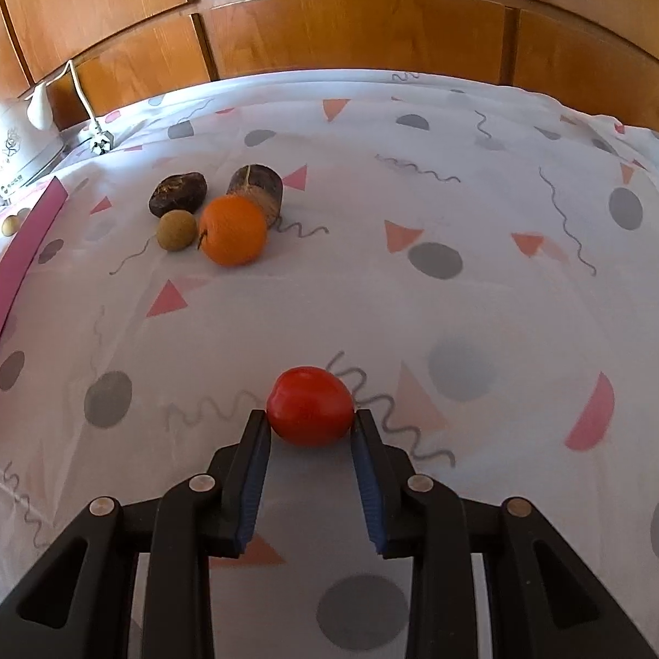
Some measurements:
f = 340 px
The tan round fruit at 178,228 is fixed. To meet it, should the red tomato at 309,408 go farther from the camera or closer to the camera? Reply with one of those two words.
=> farther
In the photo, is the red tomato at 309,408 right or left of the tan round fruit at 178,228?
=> right
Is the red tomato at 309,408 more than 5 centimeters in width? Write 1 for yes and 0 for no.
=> 0
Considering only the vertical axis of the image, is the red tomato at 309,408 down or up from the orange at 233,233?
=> down
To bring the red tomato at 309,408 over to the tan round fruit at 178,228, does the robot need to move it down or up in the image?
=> up
